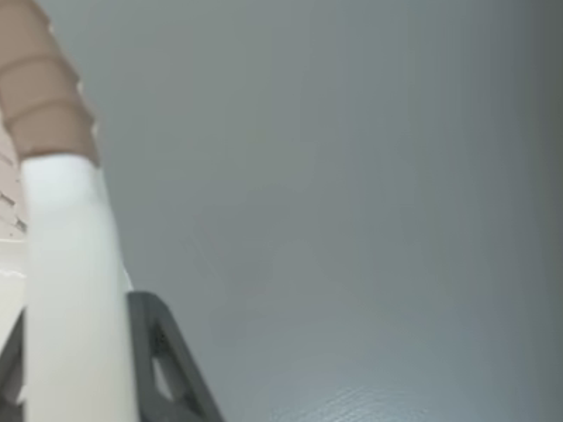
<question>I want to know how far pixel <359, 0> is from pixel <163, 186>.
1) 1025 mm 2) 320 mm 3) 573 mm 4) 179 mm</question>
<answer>4) 179 mm</answer>
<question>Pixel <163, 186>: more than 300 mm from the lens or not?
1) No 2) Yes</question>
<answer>2) Yes</answer>
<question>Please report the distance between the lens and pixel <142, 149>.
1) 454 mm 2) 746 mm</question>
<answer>1) 454 mm</answer>
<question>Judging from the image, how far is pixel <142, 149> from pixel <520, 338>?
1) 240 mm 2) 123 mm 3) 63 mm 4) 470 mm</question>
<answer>1) 240 mm</answer>
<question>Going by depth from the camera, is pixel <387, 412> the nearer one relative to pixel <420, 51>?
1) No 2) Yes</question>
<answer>2) Yes</answer>
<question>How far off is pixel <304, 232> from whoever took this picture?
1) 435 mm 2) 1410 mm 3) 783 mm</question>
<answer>1) 435 mm</answer>
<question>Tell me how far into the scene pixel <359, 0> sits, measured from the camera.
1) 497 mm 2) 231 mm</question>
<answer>1) 497 mm</answer>
